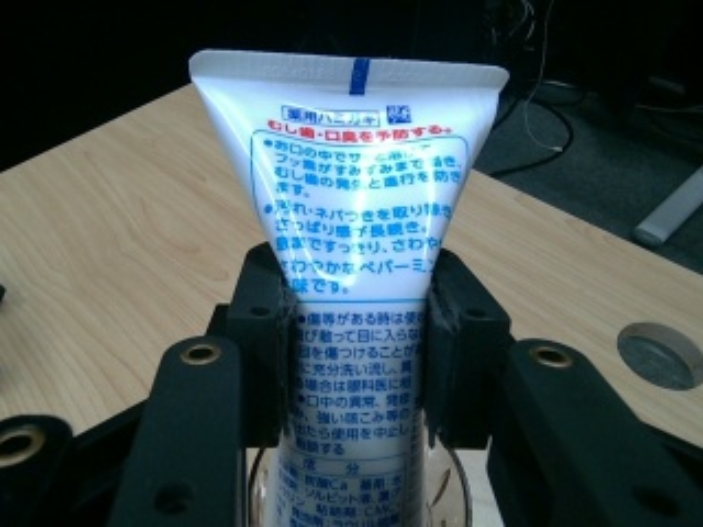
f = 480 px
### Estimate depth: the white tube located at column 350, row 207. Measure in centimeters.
8.6 centimetres

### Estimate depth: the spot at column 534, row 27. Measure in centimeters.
173.8 centimetres

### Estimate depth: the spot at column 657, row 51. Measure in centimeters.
136.7 centimetres

